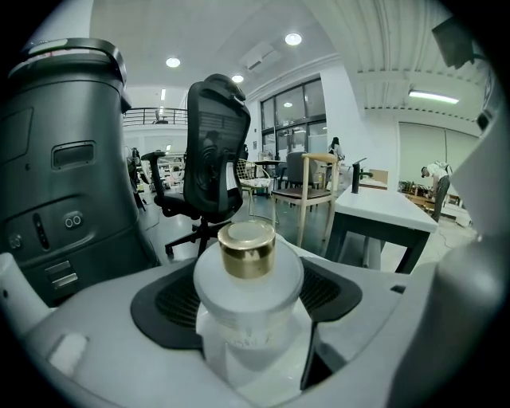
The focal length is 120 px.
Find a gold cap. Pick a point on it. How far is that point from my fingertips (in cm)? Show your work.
Where the fingertips would meet: pixel (261, 257), depth ~ 11.0 cm
Gold cap: pixel (247, 242), depth ~ 5.0 cm
Ahead = object depth - fingertip depth = 5.0 - 11.0 = -6.0 cm
Right of the fingertips ~ -1.1 cm
Down from the fingertips ~ -3.6 cm
Total distance = sqrt(ahead**2 + right**2 + down**2) = sqrt((-6.0)**2 + (-1.1)**2 + (-3.6)**2) = 7.1 cm
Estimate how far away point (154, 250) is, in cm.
42.5
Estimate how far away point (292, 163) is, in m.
1.533
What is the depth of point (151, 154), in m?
0.502
